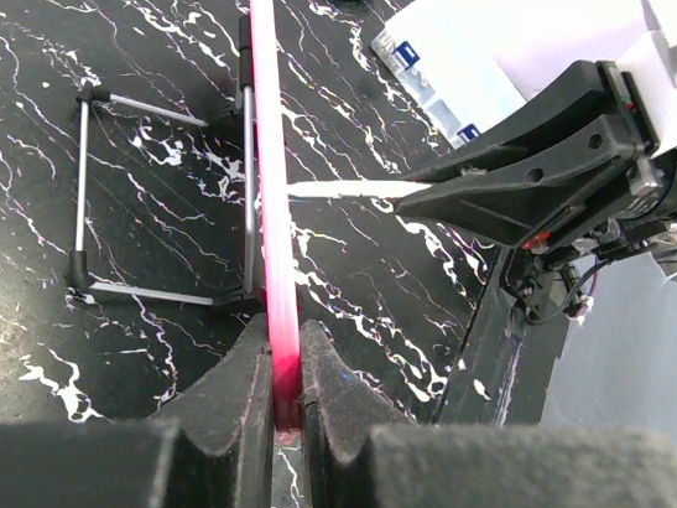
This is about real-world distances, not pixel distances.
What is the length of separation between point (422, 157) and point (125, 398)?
0.413m

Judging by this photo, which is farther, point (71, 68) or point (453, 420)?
point (453, 420)

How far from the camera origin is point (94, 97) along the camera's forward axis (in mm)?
384

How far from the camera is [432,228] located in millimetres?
576

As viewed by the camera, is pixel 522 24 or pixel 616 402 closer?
pixel 616 402

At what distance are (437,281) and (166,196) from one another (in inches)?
11.19

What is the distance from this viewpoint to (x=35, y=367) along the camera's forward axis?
0.302 m

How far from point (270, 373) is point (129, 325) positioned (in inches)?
10.90

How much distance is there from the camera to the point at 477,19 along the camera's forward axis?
0.810 m

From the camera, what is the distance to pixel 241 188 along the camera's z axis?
441mm

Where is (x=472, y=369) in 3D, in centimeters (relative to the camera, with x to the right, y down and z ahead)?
(13.0, 11.4, 53.6)

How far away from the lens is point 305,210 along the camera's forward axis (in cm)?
47.5

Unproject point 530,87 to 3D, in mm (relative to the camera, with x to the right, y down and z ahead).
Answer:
(292, -255, 845)

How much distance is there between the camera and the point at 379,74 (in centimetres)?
61.4

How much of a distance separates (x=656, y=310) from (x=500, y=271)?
36.3cm

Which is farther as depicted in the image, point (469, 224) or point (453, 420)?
point (453, 420)

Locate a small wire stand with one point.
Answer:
(84, 183)

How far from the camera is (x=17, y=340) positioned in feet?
0.989
